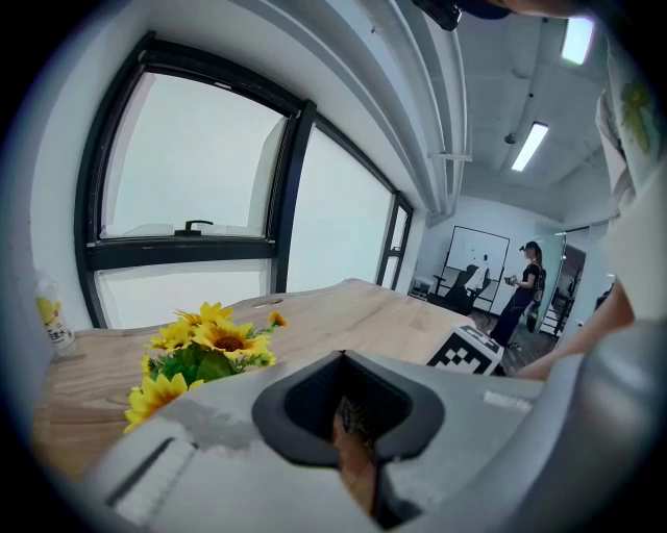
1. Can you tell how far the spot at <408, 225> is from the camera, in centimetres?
Approximately 259.9 centimetres.
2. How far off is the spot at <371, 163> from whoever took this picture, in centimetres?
Its depth is about 131.6 centimetres.
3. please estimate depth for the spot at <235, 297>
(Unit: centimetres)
Somewhere near 76.6 centimetres.
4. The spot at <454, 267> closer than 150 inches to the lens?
Yes
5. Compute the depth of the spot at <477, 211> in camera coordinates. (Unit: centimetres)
Around 243.7 centimetres.
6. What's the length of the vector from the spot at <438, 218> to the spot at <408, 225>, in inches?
Somewhere around 40.6 inches.
